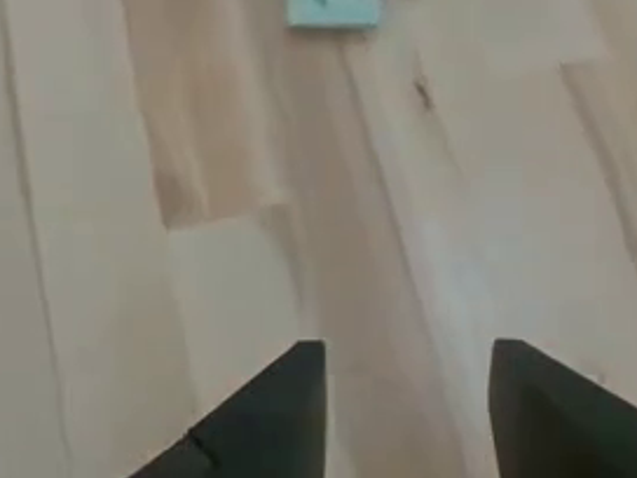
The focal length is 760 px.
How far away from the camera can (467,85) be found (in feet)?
0.937

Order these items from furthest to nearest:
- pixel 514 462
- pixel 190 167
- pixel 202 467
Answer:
pixel 190 167 → pixel 514 462 → pixel 202 467

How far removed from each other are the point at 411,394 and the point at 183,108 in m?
0.132

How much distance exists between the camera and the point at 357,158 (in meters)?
0.278

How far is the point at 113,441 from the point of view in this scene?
0.249 meters

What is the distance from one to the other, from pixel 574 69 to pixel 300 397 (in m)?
0.239

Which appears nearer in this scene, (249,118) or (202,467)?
(202,467)

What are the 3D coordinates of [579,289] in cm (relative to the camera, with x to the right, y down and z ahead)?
(9.1, 1.7, 26.1)

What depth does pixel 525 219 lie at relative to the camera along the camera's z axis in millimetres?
269

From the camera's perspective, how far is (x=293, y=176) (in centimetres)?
27.6

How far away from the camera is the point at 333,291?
10.35 inches

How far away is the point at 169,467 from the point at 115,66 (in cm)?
24.6

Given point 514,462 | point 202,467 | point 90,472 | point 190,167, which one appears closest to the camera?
point 202,467

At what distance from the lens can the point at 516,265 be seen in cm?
26.4

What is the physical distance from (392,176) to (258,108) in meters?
0.056

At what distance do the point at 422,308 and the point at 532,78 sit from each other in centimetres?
9.9

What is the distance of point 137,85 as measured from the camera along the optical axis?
288 millimetres

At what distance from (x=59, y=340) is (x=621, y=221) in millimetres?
200

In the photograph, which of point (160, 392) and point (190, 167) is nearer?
point (160, 392)

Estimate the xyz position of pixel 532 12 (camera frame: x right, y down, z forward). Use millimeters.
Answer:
(84, -88, 294)

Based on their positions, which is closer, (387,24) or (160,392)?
(160,392)

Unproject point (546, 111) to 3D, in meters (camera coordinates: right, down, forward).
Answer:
(0.085, -0.048, 0.282)

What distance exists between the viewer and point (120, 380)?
25.5cm
